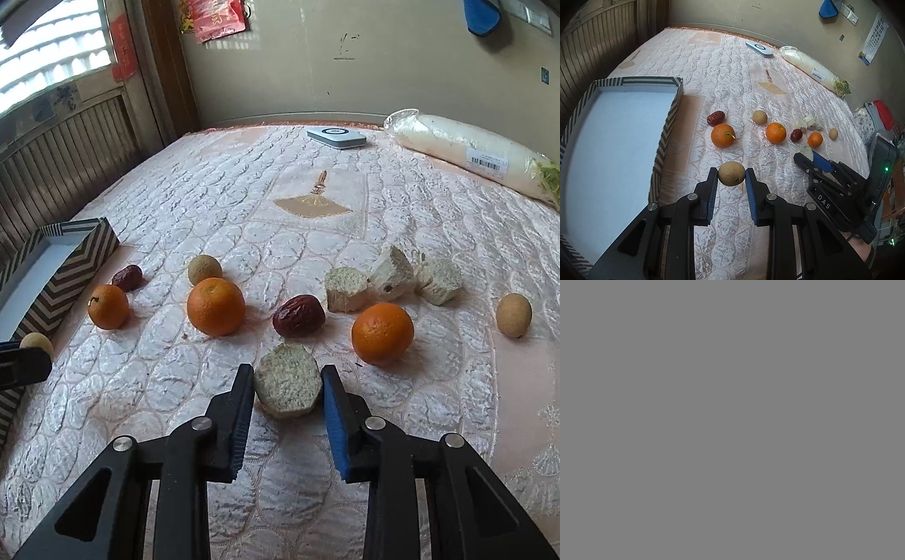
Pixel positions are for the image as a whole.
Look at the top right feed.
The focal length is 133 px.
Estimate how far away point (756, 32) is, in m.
0.545
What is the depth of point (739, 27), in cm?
52.4
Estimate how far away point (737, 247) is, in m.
0.129
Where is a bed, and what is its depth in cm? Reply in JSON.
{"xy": [724, 71], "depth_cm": 27.4}
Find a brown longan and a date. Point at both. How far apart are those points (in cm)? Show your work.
Brown longan: at (732, 176), depth ≈ 11.1 cm
Date: at (715, 118), depth ≈ 19.2 cm
Difference across the image ≈ 6.8 cm
Depth difference = 19.2 - 11.1 = 8.1 cm
Straight-line distance = √(difference across the image² + depth difference²) = √(6.8² + 8.1²) = 10.6 cm
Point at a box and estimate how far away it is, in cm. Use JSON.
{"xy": [624, 138], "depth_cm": 15.5}
